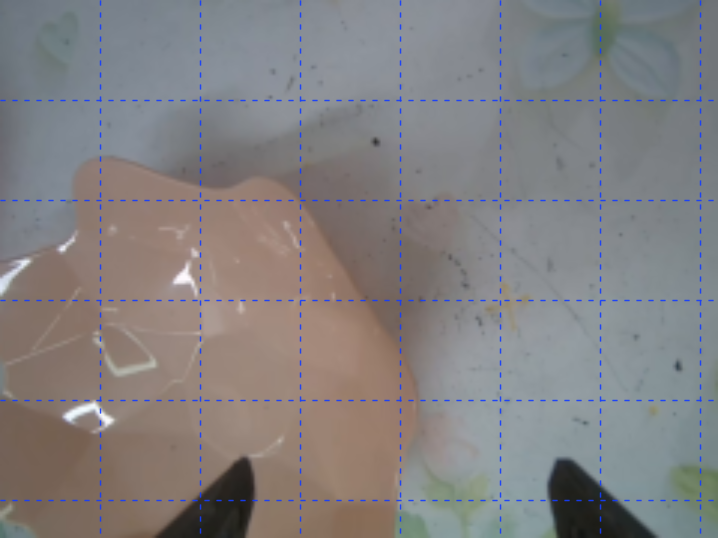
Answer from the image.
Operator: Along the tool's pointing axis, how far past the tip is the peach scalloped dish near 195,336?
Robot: Estimated 12.2 centimeters.
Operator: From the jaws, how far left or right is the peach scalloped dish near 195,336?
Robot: Maybe 13.4 centimeters to the left.
